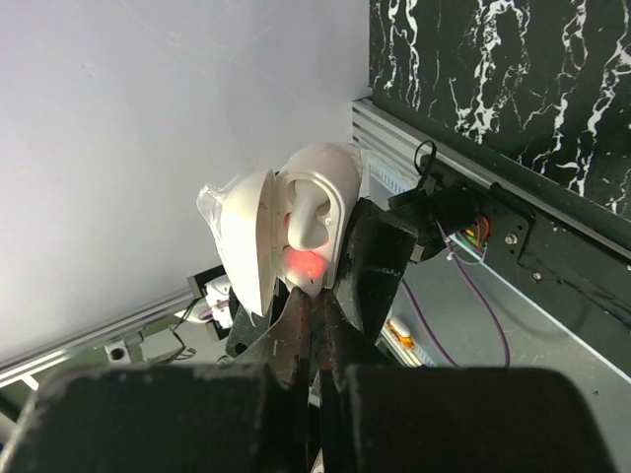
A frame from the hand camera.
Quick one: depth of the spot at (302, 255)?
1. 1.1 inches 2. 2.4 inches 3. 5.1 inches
3.
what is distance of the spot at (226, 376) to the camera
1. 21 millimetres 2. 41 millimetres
2.
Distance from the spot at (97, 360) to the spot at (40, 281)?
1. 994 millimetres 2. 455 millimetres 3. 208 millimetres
3.
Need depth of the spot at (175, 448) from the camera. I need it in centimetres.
3.2 centimetres
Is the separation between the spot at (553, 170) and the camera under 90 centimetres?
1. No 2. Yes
2.
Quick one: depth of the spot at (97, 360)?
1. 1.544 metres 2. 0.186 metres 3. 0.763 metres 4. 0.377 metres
3.
